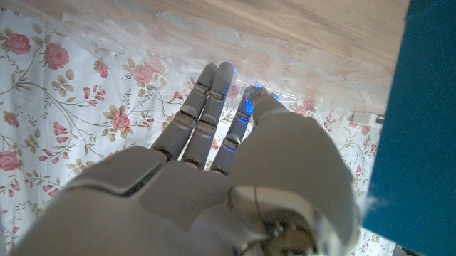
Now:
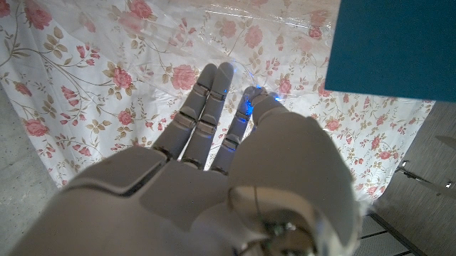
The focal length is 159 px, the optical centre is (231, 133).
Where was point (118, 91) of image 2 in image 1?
[113, 133]
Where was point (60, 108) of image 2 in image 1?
[44, 143]
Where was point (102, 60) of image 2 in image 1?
[105, 103]
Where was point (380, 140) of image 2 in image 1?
hidden
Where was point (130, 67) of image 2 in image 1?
[132, 112]
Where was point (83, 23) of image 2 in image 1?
[97, 69]
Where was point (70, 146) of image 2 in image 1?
[39, 185]
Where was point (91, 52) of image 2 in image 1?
[96, 94]
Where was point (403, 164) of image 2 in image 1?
hidden
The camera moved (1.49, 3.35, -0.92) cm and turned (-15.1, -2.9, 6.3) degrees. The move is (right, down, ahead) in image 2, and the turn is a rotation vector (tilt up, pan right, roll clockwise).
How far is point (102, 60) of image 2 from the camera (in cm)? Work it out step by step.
In image 1: (105, 103)
Lens distortion: small, but non-square pixels can throw off triangulation
Depth ≈ 49.6 cm
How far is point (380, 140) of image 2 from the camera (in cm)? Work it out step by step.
In image 1: hidden, so can't triangulate
Depth ≈ 85.0 cm
